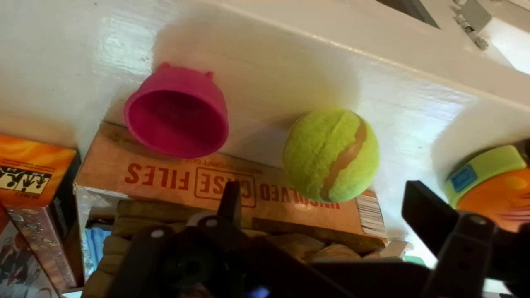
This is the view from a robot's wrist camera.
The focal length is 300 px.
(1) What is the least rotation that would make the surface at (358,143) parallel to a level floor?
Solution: 61 degrees
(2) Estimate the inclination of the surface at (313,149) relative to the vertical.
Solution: 31 degrees
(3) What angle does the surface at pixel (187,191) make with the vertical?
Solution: 4 degrees
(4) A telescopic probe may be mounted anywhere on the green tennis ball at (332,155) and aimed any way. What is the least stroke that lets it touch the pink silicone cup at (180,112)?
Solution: 3.8 centimetres
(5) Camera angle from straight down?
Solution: 49 degrees
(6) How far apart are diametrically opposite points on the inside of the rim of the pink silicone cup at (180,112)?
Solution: 5.3 centimetres
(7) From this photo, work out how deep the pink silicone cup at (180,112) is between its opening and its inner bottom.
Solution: 3.2 centimetres
